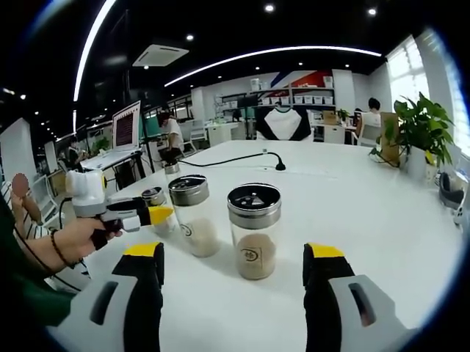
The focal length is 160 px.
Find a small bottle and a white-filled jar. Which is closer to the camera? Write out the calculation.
Small bottle: at (154, 197), depth ≈ 24.5 cm
White-filled jar: at (188, 190), depth ≈ 17.9 cm
Depths: 17.9 < 24.5
Closer: white-filled jar
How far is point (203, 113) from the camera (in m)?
5.723
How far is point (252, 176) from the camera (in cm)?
49.7
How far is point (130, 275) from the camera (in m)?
0.054
